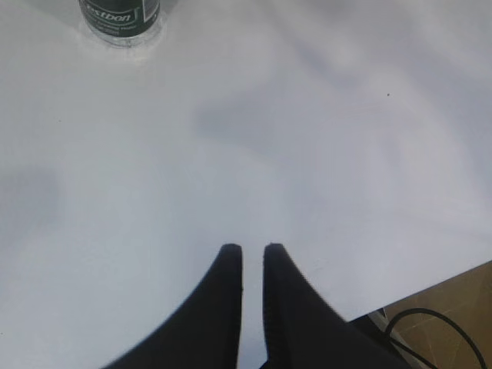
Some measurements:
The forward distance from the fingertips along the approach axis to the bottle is 189 mm.
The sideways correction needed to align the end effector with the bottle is 89 mm to the left.
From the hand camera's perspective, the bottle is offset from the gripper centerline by 74 mm up.
